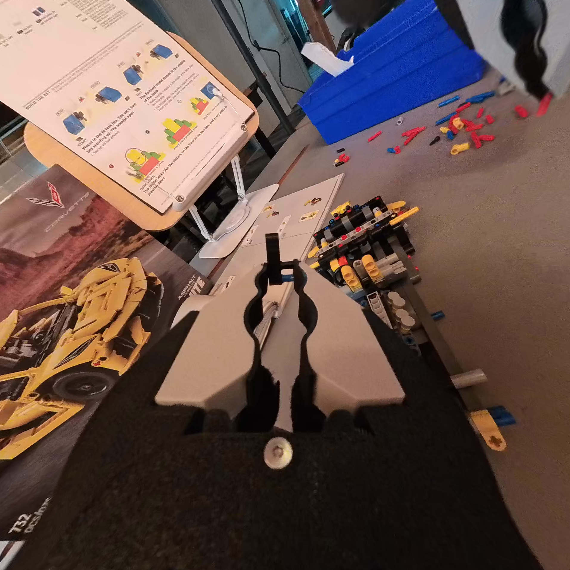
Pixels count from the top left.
How far from the camera would you say pixel (0,151) is?
[A] 1526 millimeters [B] 5972 millimeters [C] 11814 millimeters [D] 3019 millimeters
D
From the camera's point of view, is pixel (111,107) more than 800 millimeters away?
[A] Yes [B] No
B
I need to know which is nearer the camera, pixel (386,251) or pixel (437,400).
[A] pixel (386,251) [B] pixel (437,400)
B
Depth ordering question: pixel (40,123) in front of pixel (479,258) relative to the camera?
[A] Yes [B] No
B
If I'm looking through this camera, how far away is pixel (158,317)?
[A] 870 millimeters [B] 573 millimeters [C] 1321 millimeters [D] 377 millimeters
D
